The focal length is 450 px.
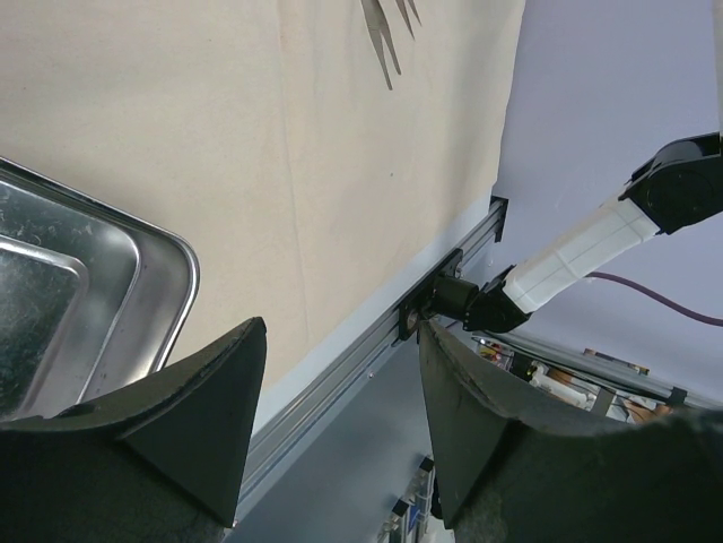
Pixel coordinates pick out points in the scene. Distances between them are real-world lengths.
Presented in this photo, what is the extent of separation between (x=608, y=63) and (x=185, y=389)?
828mm

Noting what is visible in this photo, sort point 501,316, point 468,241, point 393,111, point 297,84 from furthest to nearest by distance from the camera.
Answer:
point 468,241 > point 501,316 > point 393,111 > point 297,84

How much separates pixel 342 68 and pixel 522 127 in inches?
22.01

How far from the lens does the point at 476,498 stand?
0.079 metres

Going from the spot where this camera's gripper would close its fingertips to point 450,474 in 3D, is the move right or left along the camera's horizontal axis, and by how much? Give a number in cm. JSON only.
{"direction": "right", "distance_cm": 2.6}

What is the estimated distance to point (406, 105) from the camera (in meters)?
0.460

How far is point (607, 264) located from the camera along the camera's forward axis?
82.7cm

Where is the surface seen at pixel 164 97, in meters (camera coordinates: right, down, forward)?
(-0.107, -0.098, 0.242)

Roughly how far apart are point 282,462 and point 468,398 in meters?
0.432

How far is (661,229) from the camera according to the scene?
1.487 feet

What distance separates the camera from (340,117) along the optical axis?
0.375 meters

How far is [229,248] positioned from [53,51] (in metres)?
0.151

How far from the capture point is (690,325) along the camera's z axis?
2.598 feet

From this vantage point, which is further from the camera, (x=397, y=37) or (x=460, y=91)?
(x=460, y=91)

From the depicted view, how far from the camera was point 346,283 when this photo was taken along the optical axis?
1.528 ft

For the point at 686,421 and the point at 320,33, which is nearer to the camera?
the point at 686,421

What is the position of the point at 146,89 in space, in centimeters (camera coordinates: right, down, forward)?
(-11.2, -9.9, 23.2)

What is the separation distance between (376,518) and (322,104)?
741 millimetres

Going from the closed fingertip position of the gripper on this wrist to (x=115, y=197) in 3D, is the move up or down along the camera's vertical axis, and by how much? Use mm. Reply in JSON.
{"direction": "up", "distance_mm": 60}

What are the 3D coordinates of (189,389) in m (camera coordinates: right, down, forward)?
(-0.033, 0.022, 0.085)

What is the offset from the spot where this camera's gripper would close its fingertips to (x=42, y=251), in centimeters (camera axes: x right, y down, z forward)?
(-14.8, -2.9, 6.3)

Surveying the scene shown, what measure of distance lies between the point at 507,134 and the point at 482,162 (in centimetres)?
16.4

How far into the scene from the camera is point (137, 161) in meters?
0.240

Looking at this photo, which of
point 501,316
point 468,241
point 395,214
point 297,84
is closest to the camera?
point 297,84

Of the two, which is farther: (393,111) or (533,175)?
(533,175)

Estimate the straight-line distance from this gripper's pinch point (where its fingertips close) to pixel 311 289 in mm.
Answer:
267

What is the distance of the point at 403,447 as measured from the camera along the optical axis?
0.819m
